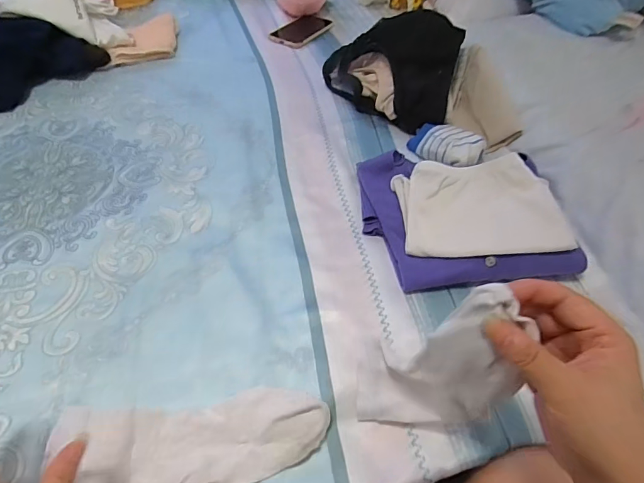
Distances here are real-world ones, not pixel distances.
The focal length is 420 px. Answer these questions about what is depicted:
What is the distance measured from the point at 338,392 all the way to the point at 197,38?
0.731 metres

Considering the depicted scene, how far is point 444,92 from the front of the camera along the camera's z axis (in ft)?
2.120

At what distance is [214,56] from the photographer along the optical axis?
0.771m

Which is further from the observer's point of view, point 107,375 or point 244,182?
point 244,182

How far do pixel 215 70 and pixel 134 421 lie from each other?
1.981 ft

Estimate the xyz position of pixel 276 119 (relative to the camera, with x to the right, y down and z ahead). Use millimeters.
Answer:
(-74, -198, 670)

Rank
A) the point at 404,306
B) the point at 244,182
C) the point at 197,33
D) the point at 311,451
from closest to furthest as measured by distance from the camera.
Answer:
the point at 311,451, the point at 404,306, the point at 244,182, the point at 197,33

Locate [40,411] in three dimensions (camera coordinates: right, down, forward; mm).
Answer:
(-250, 151, 367)

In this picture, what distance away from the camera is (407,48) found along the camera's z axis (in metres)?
0.681

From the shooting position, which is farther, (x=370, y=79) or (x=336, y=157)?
(x=370, y=79)

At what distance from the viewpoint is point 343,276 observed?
485mm

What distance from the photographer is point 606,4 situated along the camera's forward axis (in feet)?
2.284

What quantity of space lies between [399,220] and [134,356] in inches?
13.00

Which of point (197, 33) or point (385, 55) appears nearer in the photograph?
point (385, 55)

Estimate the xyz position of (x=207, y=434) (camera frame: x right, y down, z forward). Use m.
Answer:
(-0.099, 0.168, 0.361)

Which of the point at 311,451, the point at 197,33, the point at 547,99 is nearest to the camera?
the point at 311,451

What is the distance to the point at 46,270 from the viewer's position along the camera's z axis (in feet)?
1.507

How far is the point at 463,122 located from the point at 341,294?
0.413m

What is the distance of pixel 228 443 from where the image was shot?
36.3cm

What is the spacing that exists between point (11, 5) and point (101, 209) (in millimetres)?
449

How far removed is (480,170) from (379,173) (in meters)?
0.131

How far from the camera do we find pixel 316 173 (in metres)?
0.593

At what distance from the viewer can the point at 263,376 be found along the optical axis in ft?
1.332
